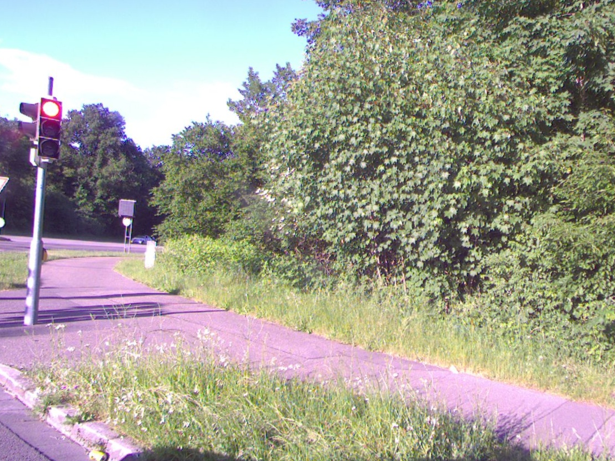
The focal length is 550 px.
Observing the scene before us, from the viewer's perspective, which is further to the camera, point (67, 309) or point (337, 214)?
point (337, 214)

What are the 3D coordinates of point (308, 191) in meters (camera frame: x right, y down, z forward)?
(0.05, -0.83, 12.71)

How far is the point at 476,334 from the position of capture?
28.3ft

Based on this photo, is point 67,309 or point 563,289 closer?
point 563,289

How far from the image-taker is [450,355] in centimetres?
767

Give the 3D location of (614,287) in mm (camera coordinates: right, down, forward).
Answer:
(4603, 804, 7689)

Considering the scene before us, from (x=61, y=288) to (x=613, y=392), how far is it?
12.1 metres

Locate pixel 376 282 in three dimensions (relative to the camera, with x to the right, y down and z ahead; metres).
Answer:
(1.66, 1.20, 13.00)

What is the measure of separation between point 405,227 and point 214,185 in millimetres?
22767

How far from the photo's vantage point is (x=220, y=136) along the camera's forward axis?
30.3 m

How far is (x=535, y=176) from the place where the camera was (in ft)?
27.2

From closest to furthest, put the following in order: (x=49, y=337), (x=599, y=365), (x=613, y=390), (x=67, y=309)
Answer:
1. (x=613, y=390)
2. (x=599, y=365)
3. (x=49, y=337)
4. (x=67, y=309)

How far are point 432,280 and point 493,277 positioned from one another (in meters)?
1.87

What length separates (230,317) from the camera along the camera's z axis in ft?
34.9

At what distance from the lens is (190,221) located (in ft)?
94.4

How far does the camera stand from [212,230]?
100.0ft

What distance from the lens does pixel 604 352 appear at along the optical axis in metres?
7.14

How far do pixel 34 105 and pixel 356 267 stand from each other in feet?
21.8

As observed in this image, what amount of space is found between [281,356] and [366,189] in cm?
408

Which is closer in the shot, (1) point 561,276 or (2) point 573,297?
(2) point 573,297

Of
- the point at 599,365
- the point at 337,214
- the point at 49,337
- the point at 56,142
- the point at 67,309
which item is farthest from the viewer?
the point at 337,214

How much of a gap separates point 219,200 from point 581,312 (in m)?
23.0

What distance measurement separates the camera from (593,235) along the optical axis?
26.3 ft
